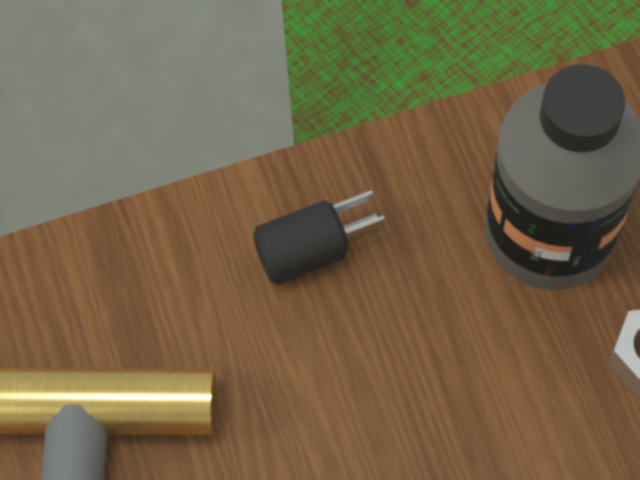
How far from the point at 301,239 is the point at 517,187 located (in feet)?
0.324

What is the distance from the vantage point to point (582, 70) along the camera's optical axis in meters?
0.587

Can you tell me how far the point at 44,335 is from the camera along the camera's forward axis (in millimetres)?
673

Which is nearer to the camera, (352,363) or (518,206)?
(518,206)

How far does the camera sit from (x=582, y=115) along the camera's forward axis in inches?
22.82

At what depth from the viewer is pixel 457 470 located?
0.645 metres

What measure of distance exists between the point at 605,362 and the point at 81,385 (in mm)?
215

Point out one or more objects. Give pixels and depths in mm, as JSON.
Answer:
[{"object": "bottle", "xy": [563, 179], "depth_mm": 596}]

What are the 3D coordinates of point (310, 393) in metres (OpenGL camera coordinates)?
(-0.004, -0.064, -0.659)

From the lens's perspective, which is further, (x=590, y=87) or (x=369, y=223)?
(x=369, y=223)

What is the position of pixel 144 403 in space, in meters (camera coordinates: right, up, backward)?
(-0.070, -0.065, -0.633)

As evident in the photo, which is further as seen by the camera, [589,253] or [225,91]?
[225,91]

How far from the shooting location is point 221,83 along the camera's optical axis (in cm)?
118.2

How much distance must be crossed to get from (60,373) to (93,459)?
0.125ft

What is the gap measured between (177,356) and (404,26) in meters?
1.056

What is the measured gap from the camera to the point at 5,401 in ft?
2.081

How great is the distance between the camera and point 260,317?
674 millimetres

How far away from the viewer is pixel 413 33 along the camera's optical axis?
5.489 ft
